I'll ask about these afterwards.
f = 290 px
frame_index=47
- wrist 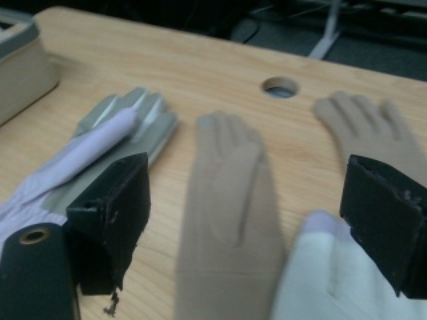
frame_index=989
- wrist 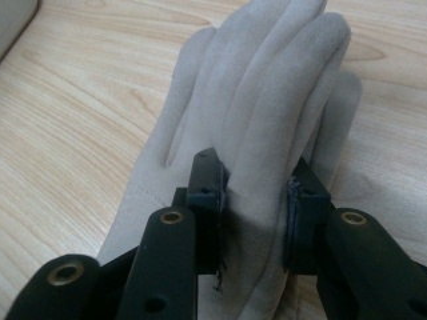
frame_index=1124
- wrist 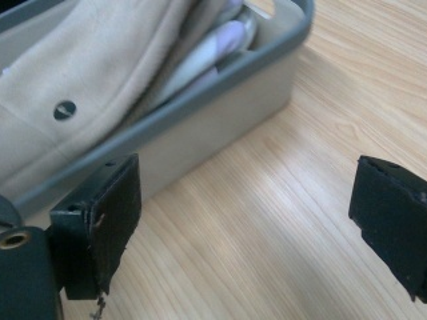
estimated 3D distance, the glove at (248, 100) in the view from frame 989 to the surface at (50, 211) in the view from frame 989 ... 13.6 cm
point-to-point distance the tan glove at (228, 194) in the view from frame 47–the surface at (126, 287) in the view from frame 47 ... 12.1 cm
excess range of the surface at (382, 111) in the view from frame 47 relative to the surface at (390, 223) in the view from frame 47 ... 26.3 cm
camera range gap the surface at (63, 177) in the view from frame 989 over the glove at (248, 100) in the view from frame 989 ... 7.9 cm
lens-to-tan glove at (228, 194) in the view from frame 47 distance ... 28.2 cm
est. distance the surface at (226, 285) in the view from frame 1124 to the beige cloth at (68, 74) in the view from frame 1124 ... 17.6 cm
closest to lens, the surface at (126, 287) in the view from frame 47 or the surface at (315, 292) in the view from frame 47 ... The surface at (315, 292) in the view from frame 47
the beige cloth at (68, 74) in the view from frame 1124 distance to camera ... 18.9 cm
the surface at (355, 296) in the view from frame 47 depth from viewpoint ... 17.8 cm
